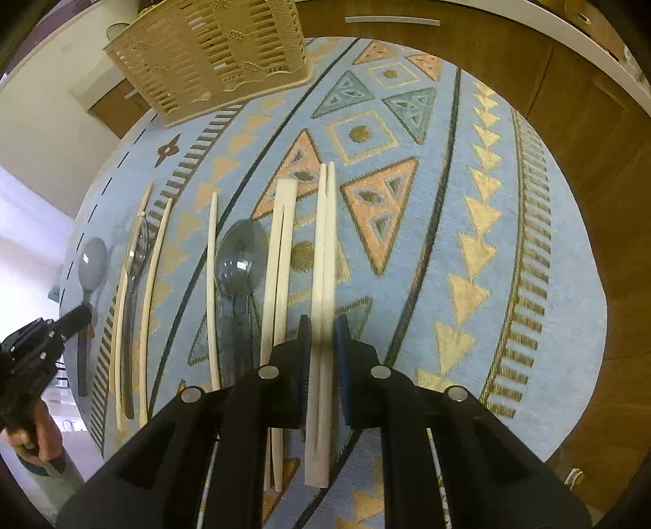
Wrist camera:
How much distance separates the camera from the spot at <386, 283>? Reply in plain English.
Close to 13.3cm.
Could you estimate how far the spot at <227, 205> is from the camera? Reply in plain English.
Roughly 16.8cm from the viewpoint.
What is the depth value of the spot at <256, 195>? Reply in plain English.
About 16.6cm from the camera.
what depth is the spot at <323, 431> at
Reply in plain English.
11.3cm, roughly.
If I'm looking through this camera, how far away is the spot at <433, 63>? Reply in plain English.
Maybe 19.0cm.
